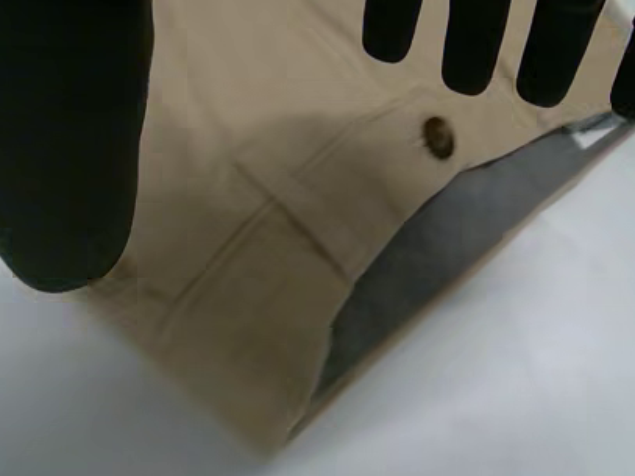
Could you check which is nearer to the camera, the spot at 258,467 or the spot at 523,188?
Answer:
the spot at 258,467
Could you check which is nearer to the camera, the spot at 92,365 or the spot at 503,130?
Answer:
the spot at 92,365
Could you check which is nearer to the camera, the spot at 194,239 or the button at 436,134?
Answer:
the spot at 194,239
Could you check which is nearer to the camera, the spot at 613,411 or the spot at 582,164?
Answer:
the spot at 613,411
How far are the spot at 503,130 and the button at 436,134 from each other? (in inches)
Answer:
~1.9 in
